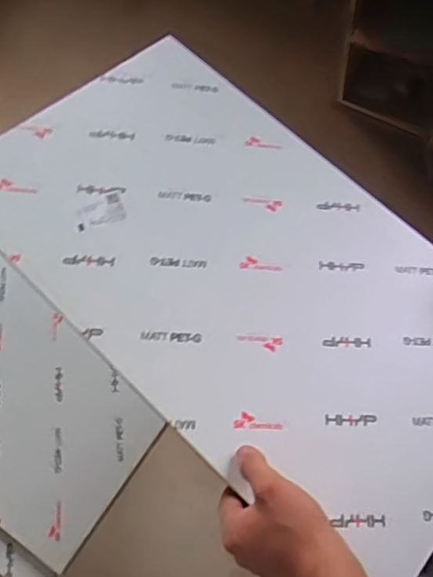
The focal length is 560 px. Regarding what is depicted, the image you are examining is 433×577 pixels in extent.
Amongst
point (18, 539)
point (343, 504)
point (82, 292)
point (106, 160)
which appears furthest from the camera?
point (18, 539)

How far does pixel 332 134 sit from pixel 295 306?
5.154 feet

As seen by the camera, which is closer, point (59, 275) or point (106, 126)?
point (59, 275)

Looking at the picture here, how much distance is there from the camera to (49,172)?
1.949ft

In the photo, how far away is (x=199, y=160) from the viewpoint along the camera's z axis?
613mm

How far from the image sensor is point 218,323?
21.15 inches

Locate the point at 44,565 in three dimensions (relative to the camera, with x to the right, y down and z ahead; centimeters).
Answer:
(-19.2, 31.3, 69.0)

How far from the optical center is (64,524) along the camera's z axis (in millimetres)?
700

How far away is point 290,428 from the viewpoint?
504 mm

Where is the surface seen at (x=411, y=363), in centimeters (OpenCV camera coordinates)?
(19.2, 7.3, 53.5)

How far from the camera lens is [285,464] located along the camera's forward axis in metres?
0.492

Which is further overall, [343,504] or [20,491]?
[20,491]

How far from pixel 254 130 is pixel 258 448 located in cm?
35.1

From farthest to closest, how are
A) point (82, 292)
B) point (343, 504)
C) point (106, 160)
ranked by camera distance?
point (106, 160) → point (82, 292) → point (343, 504)

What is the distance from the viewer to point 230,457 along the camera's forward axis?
0.487m

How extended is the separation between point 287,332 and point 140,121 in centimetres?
29.0

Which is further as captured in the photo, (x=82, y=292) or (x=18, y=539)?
(x=18, y=539)

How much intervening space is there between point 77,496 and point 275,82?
176.4cm

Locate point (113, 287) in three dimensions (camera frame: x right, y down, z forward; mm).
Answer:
(-96, -2, 544)

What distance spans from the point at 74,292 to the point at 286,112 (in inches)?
67.83

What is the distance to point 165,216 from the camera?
58.4cm

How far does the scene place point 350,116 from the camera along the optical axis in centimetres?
191.6

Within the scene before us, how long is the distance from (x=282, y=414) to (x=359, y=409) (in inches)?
2.84
